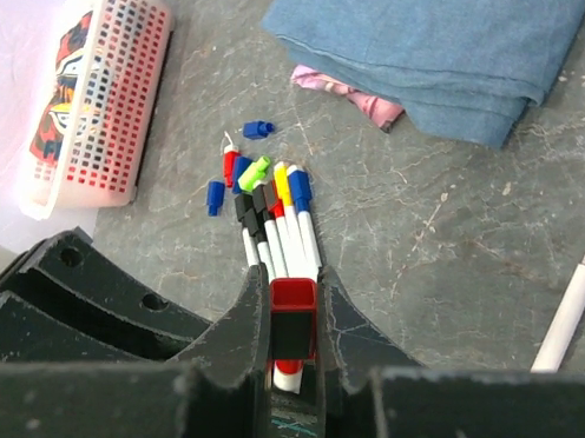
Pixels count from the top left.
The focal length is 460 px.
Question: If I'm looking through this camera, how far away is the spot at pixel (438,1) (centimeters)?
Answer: 25.0 centimeters.

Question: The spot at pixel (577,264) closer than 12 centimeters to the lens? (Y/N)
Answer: N.

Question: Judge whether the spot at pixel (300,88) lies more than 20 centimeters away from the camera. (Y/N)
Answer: Y.

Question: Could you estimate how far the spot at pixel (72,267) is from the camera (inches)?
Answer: 6.2 inches.

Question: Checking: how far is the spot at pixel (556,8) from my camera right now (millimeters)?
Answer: 214 millimeters.

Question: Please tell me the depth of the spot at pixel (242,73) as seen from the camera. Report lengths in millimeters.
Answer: 468 millimeters.

